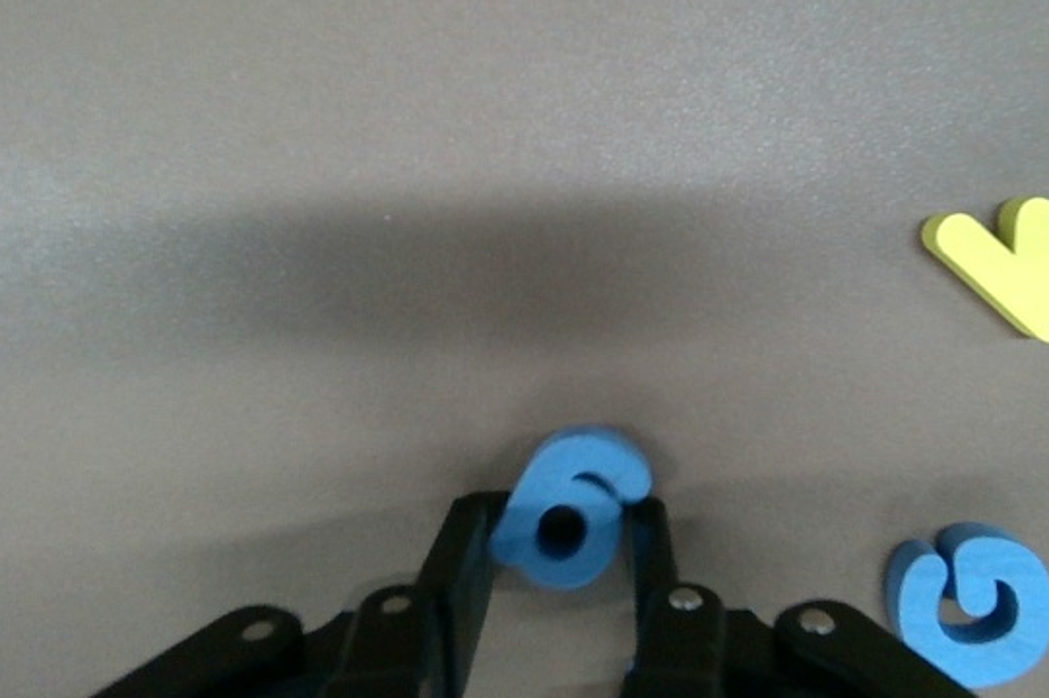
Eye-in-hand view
Q: What's the range from the camera to the blue digit located at (559, 528)? [inches] No need to be exact.
A: approximately 6 inches
Q: Is the blue digit located at (559, 528) more than 1.3 inches in width? Return a boolean.
A: false
